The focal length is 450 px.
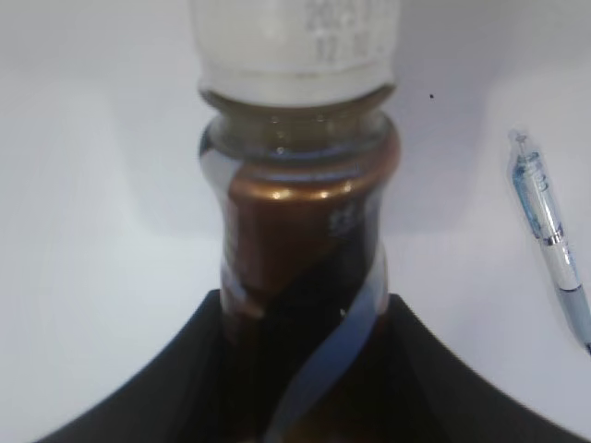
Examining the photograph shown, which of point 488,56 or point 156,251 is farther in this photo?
point 156,251

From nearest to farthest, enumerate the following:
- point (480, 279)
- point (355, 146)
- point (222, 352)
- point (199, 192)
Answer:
1. point (222, 352)
2. point (355, 146)
3. point (199, 192)
4. point (480, 279)

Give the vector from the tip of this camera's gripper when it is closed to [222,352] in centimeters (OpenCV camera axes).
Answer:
(-1.8, -0.2, -2.6)

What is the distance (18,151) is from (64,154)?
22 mm

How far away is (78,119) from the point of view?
225mm

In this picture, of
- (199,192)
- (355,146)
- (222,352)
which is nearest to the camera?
(222,352)

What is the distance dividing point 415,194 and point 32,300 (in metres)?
0.222

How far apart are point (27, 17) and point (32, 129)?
52 mm

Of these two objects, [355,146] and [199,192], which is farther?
[199,192]

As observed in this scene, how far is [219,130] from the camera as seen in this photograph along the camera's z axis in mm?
215

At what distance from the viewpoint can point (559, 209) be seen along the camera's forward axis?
24.5 centimetres

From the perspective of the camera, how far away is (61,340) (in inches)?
10.65

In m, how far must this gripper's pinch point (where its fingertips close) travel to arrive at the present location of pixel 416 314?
0.165

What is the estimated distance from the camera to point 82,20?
0.208m

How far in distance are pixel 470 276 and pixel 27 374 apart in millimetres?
271

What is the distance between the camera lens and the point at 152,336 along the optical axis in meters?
0.270

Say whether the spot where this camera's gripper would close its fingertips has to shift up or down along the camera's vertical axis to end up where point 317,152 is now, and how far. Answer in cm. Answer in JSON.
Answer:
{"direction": "up", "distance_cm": 5.7}

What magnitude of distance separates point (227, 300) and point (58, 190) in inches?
6.73

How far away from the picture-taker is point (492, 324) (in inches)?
10.63

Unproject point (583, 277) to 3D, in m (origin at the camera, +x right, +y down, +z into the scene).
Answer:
(0.163, 0.041, 0.260)

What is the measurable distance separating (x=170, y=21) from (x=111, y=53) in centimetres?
3.2

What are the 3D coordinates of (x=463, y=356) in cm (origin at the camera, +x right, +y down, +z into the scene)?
(10.1, 9.2, 27.8)

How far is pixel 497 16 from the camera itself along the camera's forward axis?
21.0 centimetres

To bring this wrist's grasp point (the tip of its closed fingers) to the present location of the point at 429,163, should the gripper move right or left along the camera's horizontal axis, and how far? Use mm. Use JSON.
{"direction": "right", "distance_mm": 67}

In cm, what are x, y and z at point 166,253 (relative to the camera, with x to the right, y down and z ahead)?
(-7.2, 2.6, 25.2)

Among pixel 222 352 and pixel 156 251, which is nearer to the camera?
pixel 222 352

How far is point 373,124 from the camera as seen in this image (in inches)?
8.35
